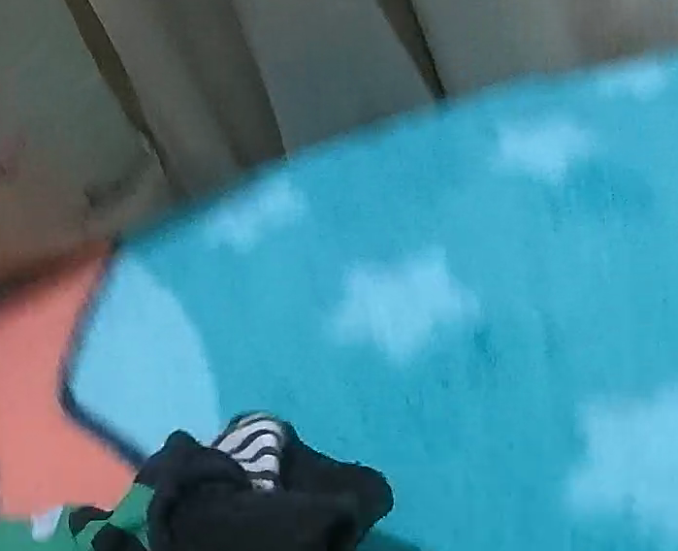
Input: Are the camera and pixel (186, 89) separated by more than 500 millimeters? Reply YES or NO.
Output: NO
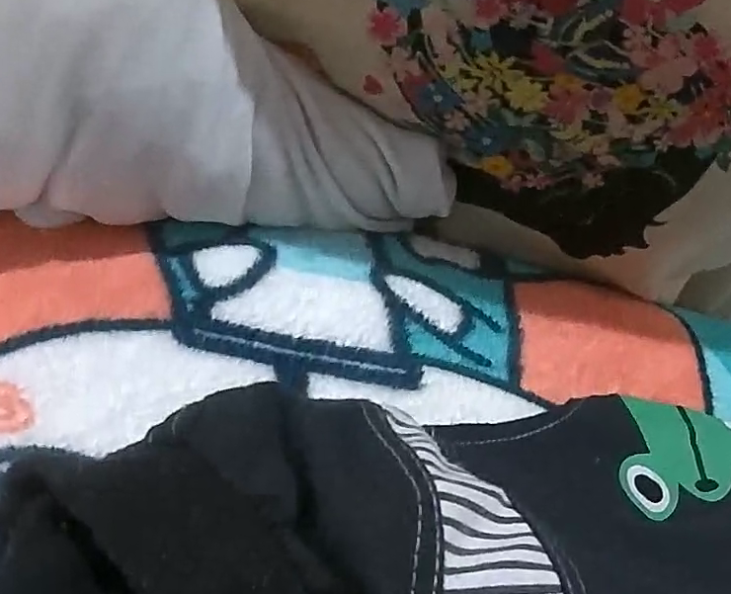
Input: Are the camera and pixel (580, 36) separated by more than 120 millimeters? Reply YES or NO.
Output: YES
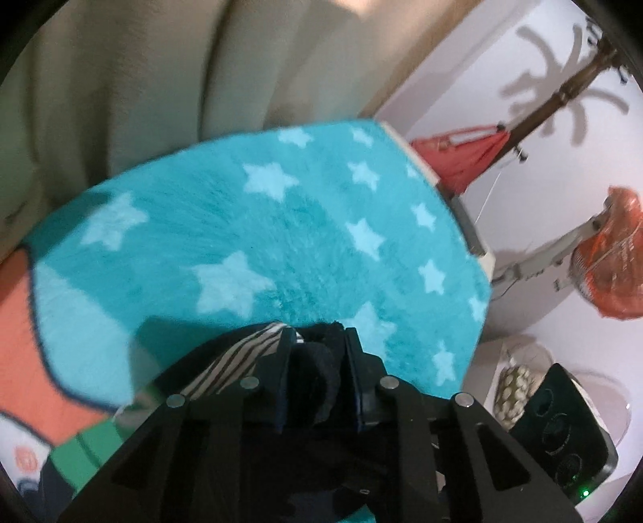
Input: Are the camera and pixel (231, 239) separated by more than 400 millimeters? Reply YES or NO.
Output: NO
